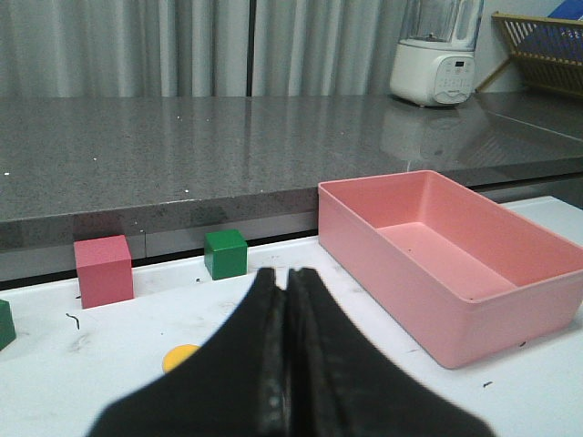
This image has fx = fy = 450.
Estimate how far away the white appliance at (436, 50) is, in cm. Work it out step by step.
Physical span ≈ 21.4 cm
Endpoints: (397, 46), (473, 55)
Span in the image = √((473 − 397)² + (55 − 46)²) = 77 px
Depth = focal length × physical span ÷ span in the image = 450 × 21.4 ÷ 77 = 125.1 cm
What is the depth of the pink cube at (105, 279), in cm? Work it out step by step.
Physical span ≈ 8.1 cm
Endpoints: (100, 239), (109, 303)
Span in the image = √((109 − 100)² + (303 − 239)²) = 65 px
Depth = focal length × physical span ÷ span in the image = 450 × 8.1 ÷ 65 = 56.1 cm
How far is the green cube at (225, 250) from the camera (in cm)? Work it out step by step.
Physical span ≈ 6.5 cm
Endpoints: (222, 230), (229, 276)
Span in the image = √((229 − 222)² + (276 − 230)²) = 47 px
Depth = focal length × physical span ÷ span in the image = 450 × 6.5 ÷ 47 = 62.2 cm
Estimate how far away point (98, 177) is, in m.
0.663
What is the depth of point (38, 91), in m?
1.058
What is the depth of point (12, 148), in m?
0.739
